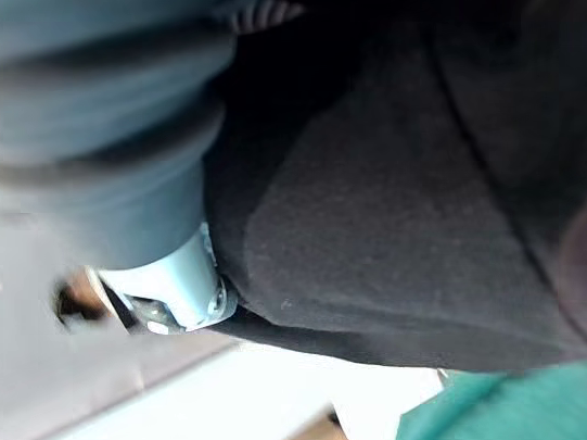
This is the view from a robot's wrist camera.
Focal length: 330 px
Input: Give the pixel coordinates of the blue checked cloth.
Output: no blue checked cloth in this image
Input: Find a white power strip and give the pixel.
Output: no white power strip in this image
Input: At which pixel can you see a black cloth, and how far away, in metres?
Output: (391, 224), 0.098 m
